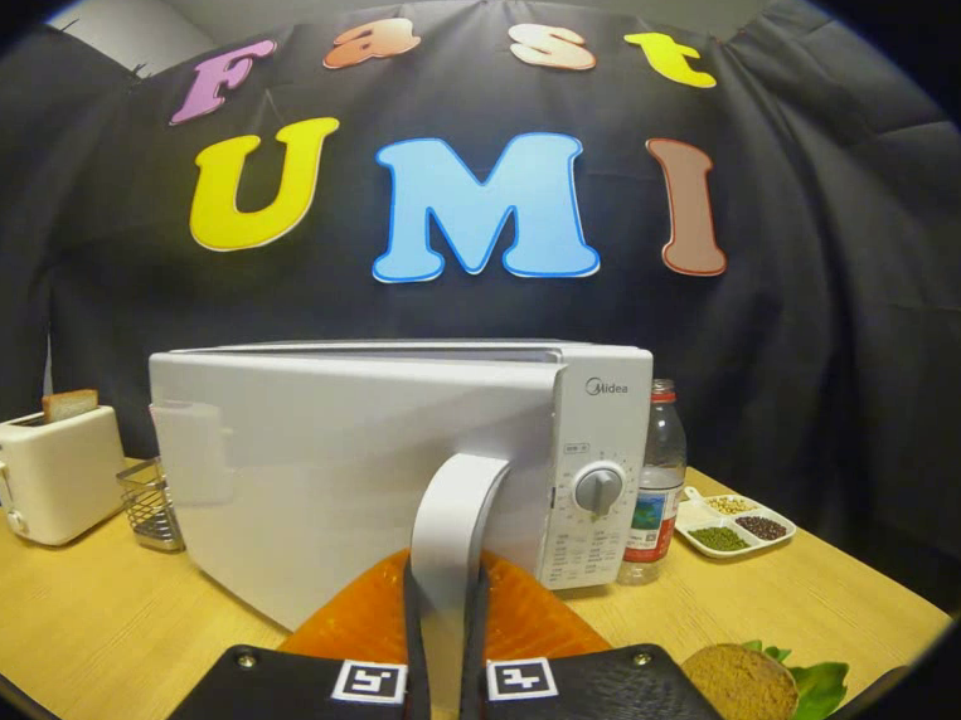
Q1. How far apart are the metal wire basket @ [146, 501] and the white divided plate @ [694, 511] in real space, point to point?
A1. ~64.7 cm

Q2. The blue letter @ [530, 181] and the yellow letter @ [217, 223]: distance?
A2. ~54.1 cm

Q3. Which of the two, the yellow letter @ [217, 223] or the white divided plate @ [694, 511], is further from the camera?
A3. the yellow letter

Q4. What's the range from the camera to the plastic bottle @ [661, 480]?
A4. ~29.7 cm

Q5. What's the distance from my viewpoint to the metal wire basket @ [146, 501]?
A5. ~36.2 cm

